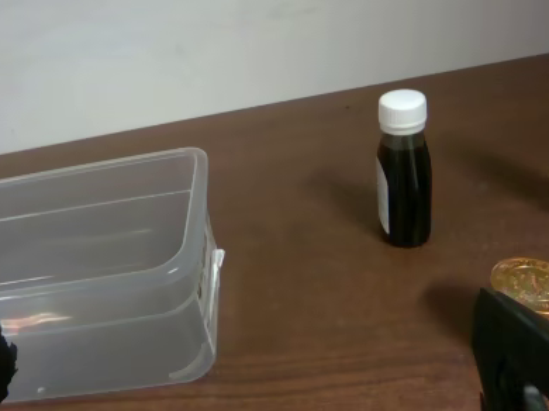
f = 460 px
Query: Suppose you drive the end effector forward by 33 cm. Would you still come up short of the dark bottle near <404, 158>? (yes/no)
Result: No
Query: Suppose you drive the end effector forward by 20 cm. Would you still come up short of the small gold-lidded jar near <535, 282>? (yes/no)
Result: No
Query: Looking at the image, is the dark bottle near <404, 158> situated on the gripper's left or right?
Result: Right
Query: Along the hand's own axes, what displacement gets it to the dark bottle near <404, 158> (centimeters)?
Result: 12.5 cm right, 5.7 cm down, 20.7 cm forward
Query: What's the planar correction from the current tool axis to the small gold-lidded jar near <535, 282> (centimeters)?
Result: 16.1 cm right, 8.2 cm down
